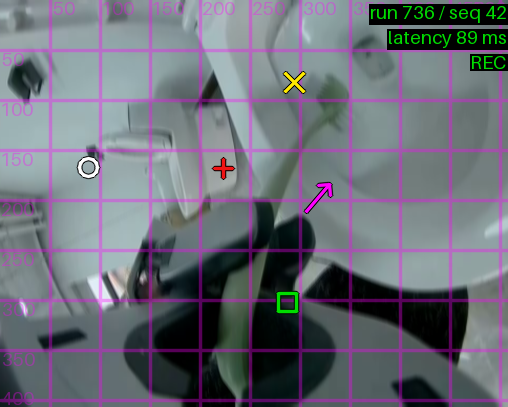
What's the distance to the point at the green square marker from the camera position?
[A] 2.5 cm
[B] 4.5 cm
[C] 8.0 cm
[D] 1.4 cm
C
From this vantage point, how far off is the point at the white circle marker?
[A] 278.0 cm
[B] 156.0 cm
B
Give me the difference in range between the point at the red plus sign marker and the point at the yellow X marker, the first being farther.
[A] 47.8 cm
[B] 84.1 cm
B
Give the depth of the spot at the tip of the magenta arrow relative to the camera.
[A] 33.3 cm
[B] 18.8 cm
B
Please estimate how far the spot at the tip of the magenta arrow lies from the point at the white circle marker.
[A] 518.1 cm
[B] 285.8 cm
B
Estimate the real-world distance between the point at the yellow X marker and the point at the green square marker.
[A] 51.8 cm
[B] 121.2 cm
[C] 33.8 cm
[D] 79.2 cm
C
